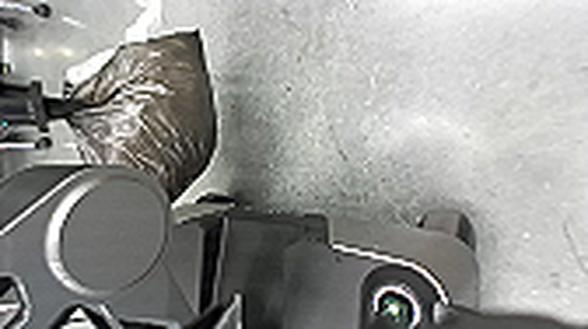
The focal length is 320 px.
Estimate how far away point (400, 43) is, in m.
0.630
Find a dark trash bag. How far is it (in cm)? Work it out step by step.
Pixel: (145, 127)
Endpoints: (78, 137), (211, 108)
Apparent size = √((211 − 78)² + (137 − 108)²) = 136 px
Physical size ≈ 24.3 cm
Distance = focal length × physical size ÷ apparent size = 320 × 24.3 ÷ 136 = 57.2 cm
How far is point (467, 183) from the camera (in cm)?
57.7
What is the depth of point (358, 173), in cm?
69.1
